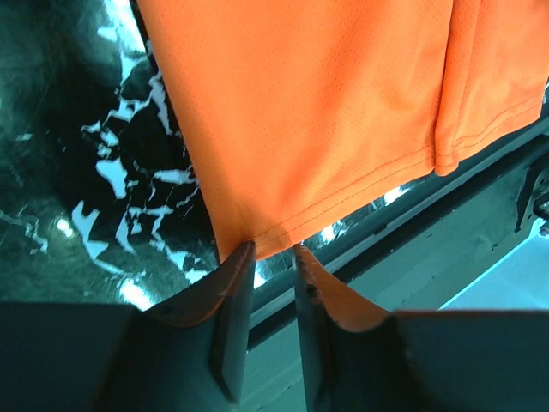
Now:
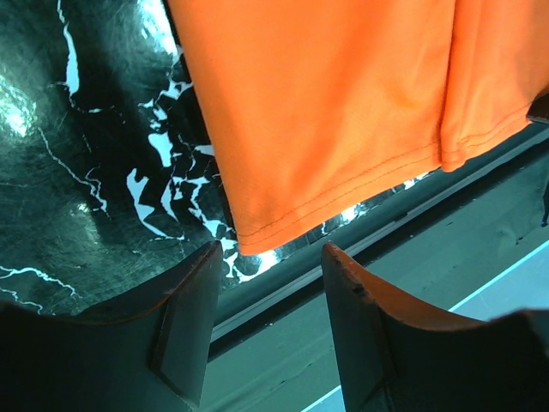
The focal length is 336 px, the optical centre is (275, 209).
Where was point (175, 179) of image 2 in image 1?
[132, 211]
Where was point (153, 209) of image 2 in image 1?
[106, 245]
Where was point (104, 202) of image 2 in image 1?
[44, 242]
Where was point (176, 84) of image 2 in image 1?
[128, 103]
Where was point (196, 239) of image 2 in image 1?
[159, 274]
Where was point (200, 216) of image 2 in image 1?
[163, 249]
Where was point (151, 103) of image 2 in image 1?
[97, 125]
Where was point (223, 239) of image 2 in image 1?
[191, 271]
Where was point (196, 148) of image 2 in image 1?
[155, 174]
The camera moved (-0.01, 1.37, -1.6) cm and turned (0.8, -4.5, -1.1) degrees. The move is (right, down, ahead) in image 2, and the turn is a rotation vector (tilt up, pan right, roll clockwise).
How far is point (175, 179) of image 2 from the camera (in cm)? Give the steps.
Match in image 1: (132, 211)
Lens distortion: small
With the camera's turn undone = (132, 211) rotated by (-0.8, 4.5, 1.1) degrees = (162, 213)
Shift in y = 213 − 179 = 34 px
Pixels from centre = 213 − 209 = 4 px
Depth = (focal length × move down − pixels from centre × move ahead) ÷ shift = (336 × 1.37 − 4 × (-1.6)) ÷ 34 = (460.32 − (-6.4)) ÷ 34 = 466.72 ÷ 34 = 13.7 cm
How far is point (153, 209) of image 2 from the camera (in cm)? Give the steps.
Match in image 1: (106, 245)
Lens distortion: small
With the camera's turn undone = (106, 245) rotated by (-0.8, 4.5, 1.1) degrees = (137, 246)
Shift in y = 246 − 209 = 37 px
Pixels from centre = 246 − 209 = 37 px
Depth = (focal length × move down − pixels from centre × move ahead) ÷ shift = (336 × 1.37 − 37 × (-1.6)) ÷ 37 = (460.32 − (-59.2)) ÷ 37 = 519.52 ÷ 37 = 14.0 cm
